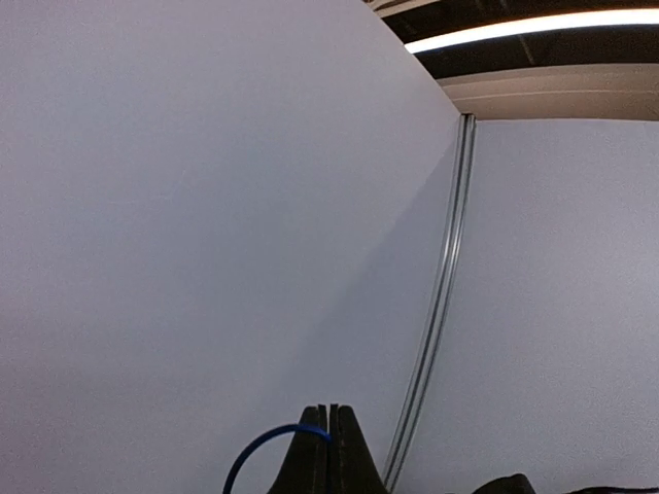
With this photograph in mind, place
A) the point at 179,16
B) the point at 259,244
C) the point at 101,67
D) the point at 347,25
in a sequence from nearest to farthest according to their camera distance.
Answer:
the point at 101,67 → the point at 179,16 → the point at 259,244 → the point at 347,25

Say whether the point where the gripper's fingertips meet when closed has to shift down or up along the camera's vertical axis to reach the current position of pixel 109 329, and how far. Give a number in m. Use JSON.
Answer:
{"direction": "down", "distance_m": 0.029}

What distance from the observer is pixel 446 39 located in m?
1.75

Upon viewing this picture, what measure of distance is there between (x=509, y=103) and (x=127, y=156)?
2.69 metres

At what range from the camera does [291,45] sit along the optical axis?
0.38 m

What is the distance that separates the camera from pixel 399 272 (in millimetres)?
593

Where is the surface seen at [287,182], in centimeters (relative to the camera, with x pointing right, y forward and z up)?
(-4.5, 40.2, 6.9)

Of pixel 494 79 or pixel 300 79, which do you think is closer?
pixel 300 79

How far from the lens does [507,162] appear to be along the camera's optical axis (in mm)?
662

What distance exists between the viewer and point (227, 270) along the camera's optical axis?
361 millimetres

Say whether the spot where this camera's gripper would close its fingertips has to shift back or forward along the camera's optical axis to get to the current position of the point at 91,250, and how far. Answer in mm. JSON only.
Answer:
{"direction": "forward", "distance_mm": 167}

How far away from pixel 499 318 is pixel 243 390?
493mm

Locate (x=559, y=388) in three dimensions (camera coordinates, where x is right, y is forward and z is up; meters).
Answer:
(0.423, 0.502, -0.265)

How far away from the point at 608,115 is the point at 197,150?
2780 millimetres

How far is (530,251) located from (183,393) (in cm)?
62.6

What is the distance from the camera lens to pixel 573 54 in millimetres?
1672

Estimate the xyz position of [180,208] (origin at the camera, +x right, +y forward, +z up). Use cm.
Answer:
(-14.0, 31.7, 3.3)

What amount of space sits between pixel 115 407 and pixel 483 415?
2.059ft

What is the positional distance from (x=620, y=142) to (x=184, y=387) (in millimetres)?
817

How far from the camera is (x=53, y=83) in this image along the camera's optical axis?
21.3cm

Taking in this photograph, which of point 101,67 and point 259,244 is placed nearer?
point 101,67

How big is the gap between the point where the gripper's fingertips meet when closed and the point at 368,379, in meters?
0.52

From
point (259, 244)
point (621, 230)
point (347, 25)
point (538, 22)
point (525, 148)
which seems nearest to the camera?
point (259, 244)

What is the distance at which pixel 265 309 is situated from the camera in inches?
15.83

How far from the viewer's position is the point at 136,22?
250 millimetres

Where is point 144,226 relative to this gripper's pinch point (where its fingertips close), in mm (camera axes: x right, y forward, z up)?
(-167, 200, 66)
